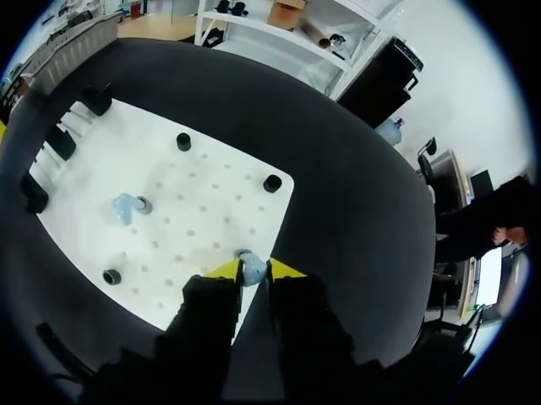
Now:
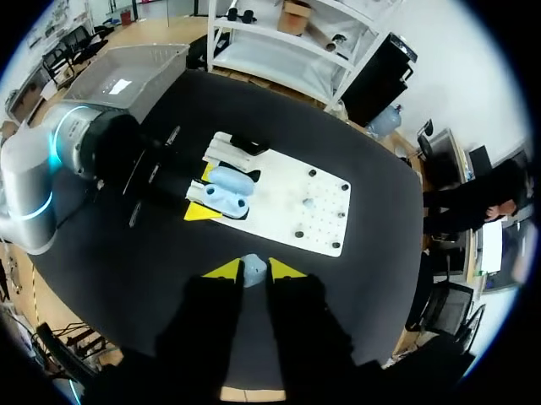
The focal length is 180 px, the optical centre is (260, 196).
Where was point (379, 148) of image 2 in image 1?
[372, 134]
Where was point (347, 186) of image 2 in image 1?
[273, 183]
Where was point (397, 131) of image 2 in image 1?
[396, 150]
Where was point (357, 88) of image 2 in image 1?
[354, 95]
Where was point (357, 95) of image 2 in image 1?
[353, 103]
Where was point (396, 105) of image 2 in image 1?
[397, 118]
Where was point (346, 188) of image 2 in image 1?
[268, 187]
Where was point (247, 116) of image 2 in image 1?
[133, 71]
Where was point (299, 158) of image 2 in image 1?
[175, 118]
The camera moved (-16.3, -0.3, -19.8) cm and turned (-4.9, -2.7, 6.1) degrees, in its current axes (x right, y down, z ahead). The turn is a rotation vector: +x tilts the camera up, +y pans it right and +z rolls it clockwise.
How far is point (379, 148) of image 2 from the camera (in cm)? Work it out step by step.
Same point in image 1: (372, 134)
Lens distortion: too large to triangulate
Estimated depth ≈ 42.5 cm
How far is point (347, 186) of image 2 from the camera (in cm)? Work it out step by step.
Same point in image 1: (273, 183)
Lens distortion: too large to triangulate
Estimated depth ≈ 33.4 cm
